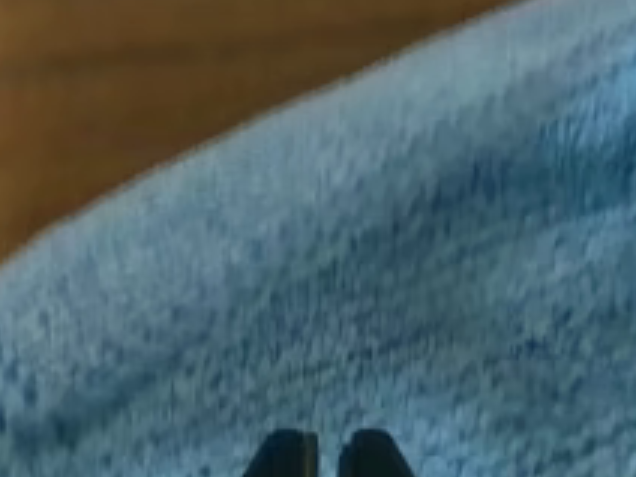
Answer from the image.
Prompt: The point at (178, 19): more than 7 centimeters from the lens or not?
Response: Yes

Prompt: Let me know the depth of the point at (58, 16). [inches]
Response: Roughly 5.2 inches.

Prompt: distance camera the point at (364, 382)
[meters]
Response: Around 0.126 meters.

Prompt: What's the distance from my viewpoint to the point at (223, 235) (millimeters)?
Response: About 124 millimeters.

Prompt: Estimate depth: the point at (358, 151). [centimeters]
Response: About 12.5 centimeters from the camera.

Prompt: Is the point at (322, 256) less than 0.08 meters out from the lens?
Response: No

